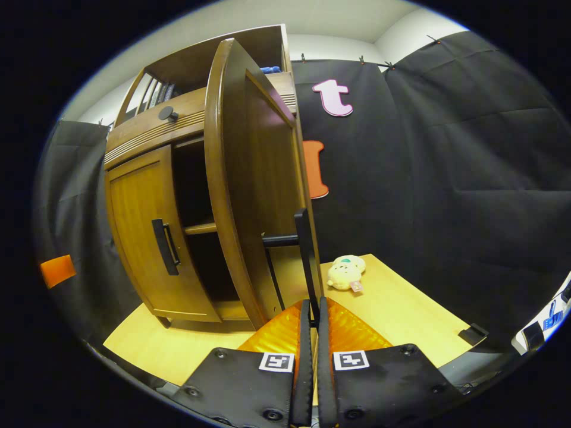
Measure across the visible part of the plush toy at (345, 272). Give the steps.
Physical size ≈ 14.3 cm
Edges: (328, 270), (362, 274)
Size in the image = √((362 - 328)² + (274 - 270)²) = 34 px
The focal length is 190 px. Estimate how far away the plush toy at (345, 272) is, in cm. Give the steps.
Depth = focal length × physical size / size in the image = 190 × 14.3 / 34 = 79.9 cm
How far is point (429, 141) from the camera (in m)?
0.78
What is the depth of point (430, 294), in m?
0.87
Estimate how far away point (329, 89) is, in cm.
85.2
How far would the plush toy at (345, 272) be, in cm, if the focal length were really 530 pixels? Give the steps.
Depth = focal length × physical size / size in the image = 530 × 14.3 / 34 = 222.9 cm
